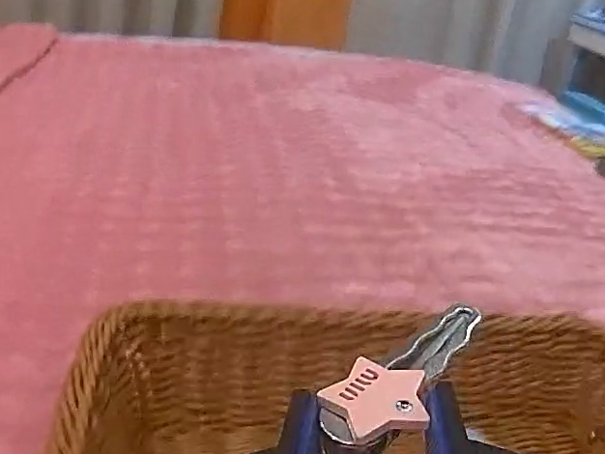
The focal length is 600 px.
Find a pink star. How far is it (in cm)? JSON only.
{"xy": [378, 398], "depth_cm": 12.1}
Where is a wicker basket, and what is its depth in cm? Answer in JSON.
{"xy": [169, 389], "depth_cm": 27.7}
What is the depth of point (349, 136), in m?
0.761
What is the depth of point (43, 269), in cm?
37.6
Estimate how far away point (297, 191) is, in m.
0.568
